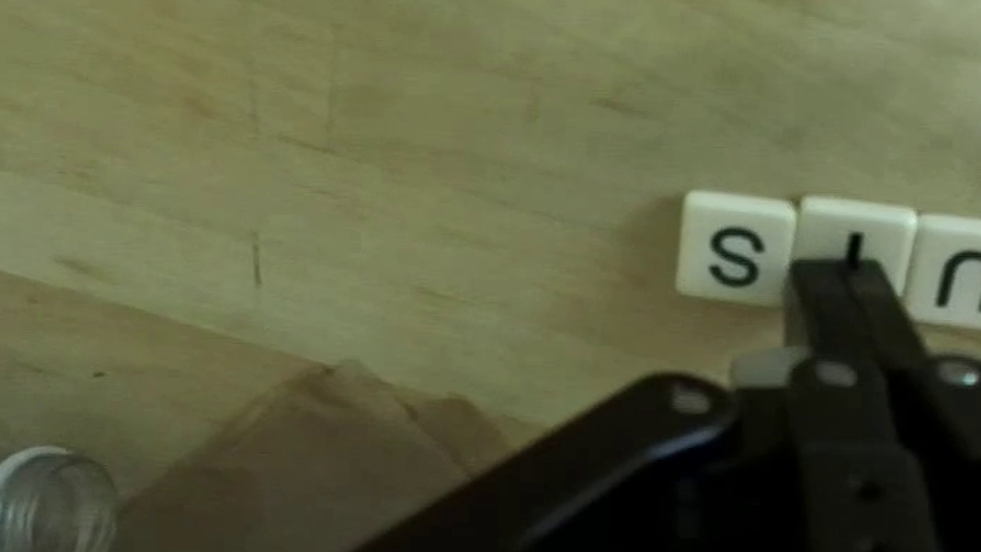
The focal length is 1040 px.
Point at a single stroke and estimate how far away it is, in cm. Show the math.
Location: (856, 224)
Opposite edges: (800, 229), (910, 251)
Span in pixels = sqrt((910 - 800)^2 + (251 - 229)^2) = 112 px
Real span ≈ 1.8 cm
Distance from the camera = focal length * real span / span in pixels = 1040 * 1.8 / 112 = 16.7 cm
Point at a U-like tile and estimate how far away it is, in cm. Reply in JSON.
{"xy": [970, 272], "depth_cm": 16.8}
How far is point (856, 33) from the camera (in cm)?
15.6
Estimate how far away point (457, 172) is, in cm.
17.8
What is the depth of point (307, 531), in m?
0.223
